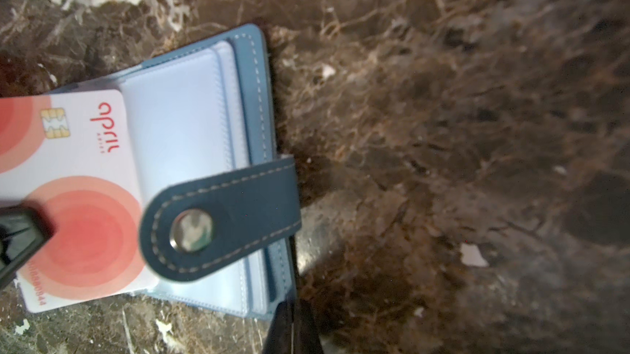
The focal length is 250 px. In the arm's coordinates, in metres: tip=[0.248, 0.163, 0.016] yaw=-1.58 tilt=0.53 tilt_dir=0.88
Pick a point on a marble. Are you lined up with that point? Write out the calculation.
Marble: at (457, 66)
Spot straight below the gripper: (292, 306)
Offset right in the picture ≈ 0.049 m
Offset up in the picture ≈ 0.080 m
Picture right, in the arm's axes = (cos(yaw), sin(yaw)) = (cos(-1.58), sin(-1.58)) = (-0.009, -1.000)
Picture up, in the arm's axes = (-sin(yaw), cos(yaw)) = (1.000, -0.009)
Move = offset right × picture right + offset up × picture up = 0.049 × (-0.009, -1.000) + 0.080 × (1.000, -0.009) = (0.080, -0.050) m
Goal = tip + move = (0.248, 0.163) + (0.080, -0.050) = (0.328, 0.113) m
Distance to move = √(0.080² + (-0.050)²) = 0.094 m
Lined up (within 0.02 m)? 0.094 ≥ 0.02, so no
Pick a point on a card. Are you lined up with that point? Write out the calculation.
Card: at (53, 143)
Spot straight below the gripper: (292, 306)
Offset right in the picture ≈ -0.098 m
Offset up in the picture ≈ 0.060 m
Picture right, in the arm's axes = (cos(yaw), sin(yaw)) = (cos(-1.58), sin(-1.58)) = (-0.009, -1.000)
Picture up, in the arm's axes = (-sin(yaw), cos(yaw)) = (1.000, -0.009)
Move = offset right × picture right + offset up × picture up = -0.098 × (-0.009, -1.000) + 0.060 × (1.000, -0.009) = (0.061, 0.097) m
Goal = tip + move = (0.248, 0.163) + (0.061, 0.097) = (0.309, 0.260) m
Distance to move = √(0.061² + 0.097²) = 0.115 m
Lined up (within 0.02 m)? 0.115 ≥ 0.02, so no
